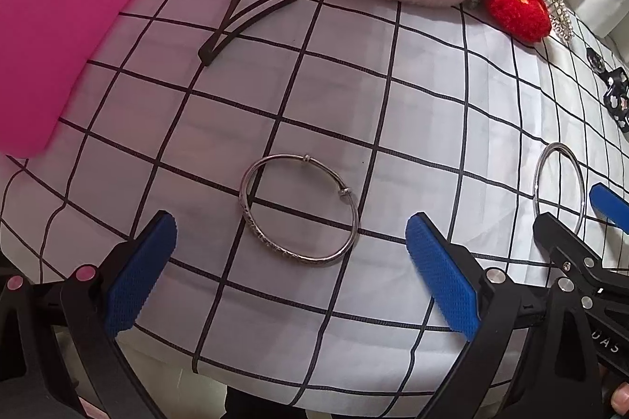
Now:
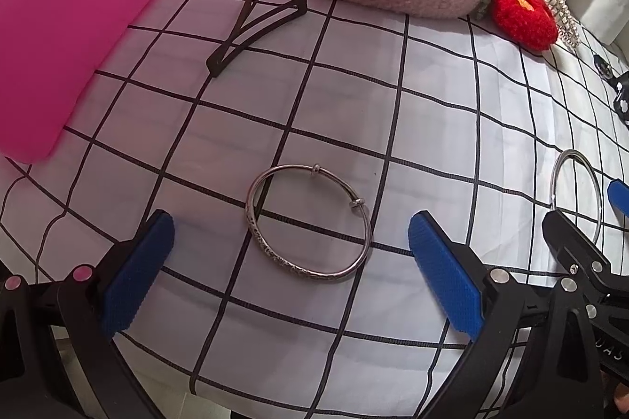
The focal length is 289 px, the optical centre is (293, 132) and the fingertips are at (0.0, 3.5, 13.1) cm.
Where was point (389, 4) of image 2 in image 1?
out of view
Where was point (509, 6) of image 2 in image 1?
out of view
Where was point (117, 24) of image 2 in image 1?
[107, 13]
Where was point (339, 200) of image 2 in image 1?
[328, 188]
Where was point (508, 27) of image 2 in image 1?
[501, 18]
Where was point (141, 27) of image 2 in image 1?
[132, 14]
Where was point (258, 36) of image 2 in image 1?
[249, 23]
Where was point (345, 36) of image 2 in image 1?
[336, 24]
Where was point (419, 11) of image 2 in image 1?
out of view
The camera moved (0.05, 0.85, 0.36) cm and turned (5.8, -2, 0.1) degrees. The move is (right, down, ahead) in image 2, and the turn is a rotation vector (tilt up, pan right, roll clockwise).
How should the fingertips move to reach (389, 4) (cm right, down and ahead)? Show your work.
Match in image 1: out of view, so can't triangulate
Estimated depth ≈ 15.6 cm
Right of the camera ≈ 5.8 cm
Down from the camera ≈ -7.8 cm
From the fingertips = (right, down, depth) - fingertips = (5.8, -7.8, 15.6) - (0.0, 3.5, 13.1) = (5.8, -11.3, 2.5) cm
Between the fingers? no
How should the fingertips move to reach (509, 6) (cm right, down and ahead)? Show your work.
Match in image 1: out of view, so can't triangulate
Estimated depth ≈ 14.0 cm
Right of the camera ≈ 14.6 cm
Down from the camera ≈ -8.6 cm
From the fingertips = (right, down, depth) - fingertips = (14.6, -8.6, 14.0) - (0.0, 3.5, 13.1) = (14.6, -12.1, 0.9) cm
Between the fingers? no
